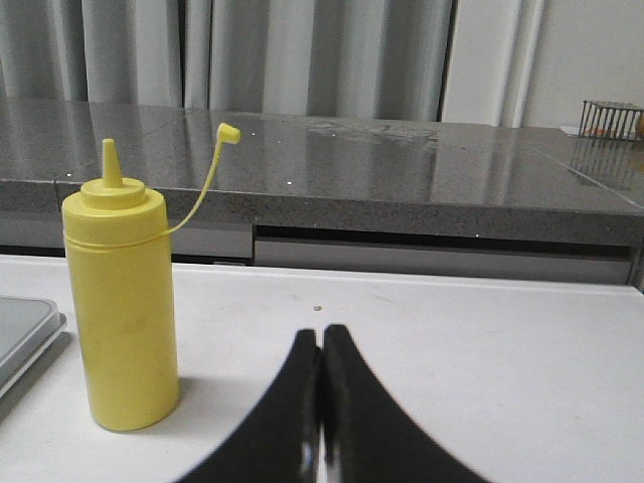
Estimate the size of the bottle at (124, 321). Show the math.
Real size: about 19.8 cm
Edges: (107, 139), (134, 428)
Size in pixels = sqrt((134 - 107)^2 + (428 - 139)^2) = 290 px
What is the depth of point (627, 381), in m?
0.428
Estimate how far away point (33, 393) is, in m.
0.379
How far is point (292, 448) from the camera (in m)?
0.068
